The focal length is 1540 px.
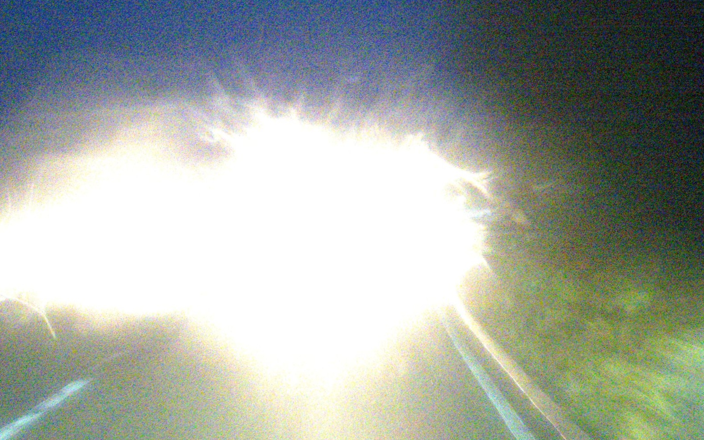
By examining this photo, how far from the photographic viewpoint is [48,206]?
1000 inches

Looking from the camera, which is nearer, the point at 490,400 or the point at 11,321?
the point at 490,400

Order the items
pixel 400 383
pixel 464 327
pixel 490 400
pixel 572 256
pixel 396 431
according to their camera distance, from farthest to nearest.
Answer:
pixel 572 256 → pixel 464 327 → pixel 400 383 → pixel 490 400 → pixel 396 431

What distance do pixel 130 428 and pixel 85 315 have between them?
14892 mm

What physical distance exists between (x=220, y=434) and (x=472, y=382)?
369cm

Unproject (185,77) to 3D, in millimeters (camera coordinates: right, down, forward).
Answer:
(-5693, -4843, 52780)

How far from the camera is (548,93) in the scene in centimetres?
4376

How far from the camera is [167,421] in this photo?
10.9m

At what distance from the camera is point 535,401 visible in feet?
40.8

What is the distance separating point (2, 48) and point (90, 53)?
55.7 inches

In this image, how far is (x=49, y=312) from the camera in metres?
25.3

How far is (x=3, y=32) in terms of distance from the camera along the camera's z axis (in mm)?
25043

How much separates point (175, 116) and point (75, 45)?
2760cm

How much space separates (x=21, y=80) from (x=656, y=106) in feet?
35.1

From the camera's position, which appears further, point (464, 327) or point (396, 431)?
point (464, 327)

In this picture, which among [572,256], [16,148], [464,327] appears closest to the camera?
[464,327]

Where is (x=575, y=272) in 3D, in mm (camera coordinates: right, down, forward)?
(3090, 719, 21362)

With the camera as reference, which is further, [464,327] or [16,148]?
[16,148]

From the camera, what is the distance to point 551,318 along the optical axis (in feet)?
58.4

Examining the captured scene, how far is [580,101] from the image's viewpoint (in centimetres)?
3569

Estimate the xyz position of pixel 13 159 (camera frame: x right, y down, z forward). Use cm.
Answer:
(-554, -99, 2525)

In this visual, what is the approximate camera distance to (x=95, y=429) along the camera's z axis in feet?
33.7

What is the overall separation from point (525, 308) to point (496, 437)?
954cm
